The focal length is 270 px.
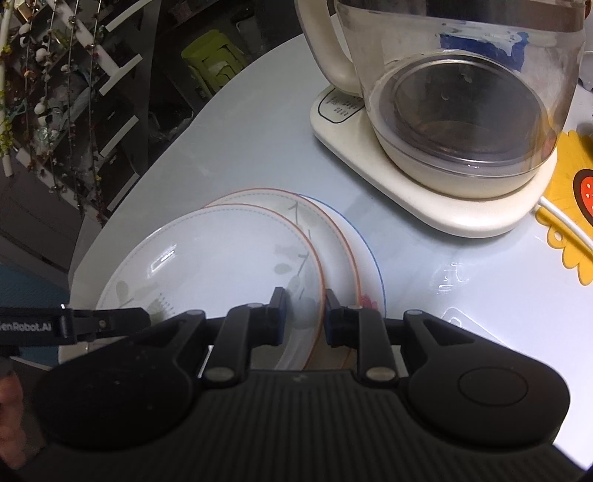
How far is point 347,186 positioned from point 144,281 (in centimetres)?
20.1

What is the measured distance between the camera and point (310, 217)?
171 mm

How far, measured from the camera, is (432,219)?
0.602 feet

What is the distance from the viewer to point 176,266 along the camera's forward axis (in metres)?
0.197

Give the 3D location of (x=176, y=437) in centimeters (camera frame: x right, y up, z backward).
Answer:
(-2.2, -3.8, -3.5)

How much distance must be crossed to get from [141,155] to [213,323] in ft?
5.664

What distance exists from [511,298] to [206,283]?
0.758ft

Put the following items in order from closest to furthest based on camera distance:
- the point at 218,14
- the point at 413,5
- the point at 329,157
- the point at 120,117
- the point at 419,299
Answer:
the point at 413,5
the point at 419,299
the point at 329,157
the point at 120,117
the point at 218,14

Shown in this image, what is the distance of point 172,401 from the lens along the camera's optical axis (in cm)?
4.4

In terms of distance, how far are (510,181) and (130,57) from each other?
143.5 cm

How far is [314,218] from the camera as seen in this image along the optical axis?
0.557 ft

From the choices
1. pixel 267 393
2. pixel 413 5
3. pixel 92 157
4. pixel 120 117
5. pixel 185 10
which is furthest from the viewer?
pixel 185 10

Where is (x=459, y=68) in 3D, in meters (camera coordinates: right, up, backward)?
(0.078, 0.078, -0.101)

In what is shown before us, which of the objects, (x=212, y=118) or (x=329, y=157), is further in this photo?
(x=212, y=118)

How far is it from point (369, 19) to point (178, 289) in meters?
0.222

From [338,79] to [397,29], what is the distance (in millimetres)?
126

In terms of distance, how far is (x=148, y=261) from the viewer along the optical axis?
197 mm

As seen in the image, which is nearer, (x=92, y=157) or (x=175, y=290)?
(x=175, y=290)

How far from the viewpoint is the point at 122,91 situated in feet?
3.829

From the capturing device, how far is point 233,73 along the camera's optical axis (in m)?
1.387

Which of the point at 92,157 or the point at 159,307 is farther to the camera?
the point at 92,157

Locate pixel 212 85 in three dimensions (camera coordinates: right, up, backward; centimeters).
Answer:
(-51.1, 83.2, -140.4)

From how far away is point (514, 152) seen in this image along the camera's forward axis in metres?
0.127
